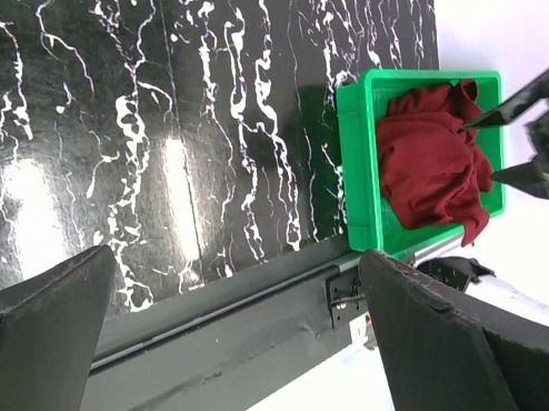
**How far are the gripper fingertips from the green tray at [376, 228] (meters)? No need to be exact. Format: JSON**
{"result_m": 0.43}

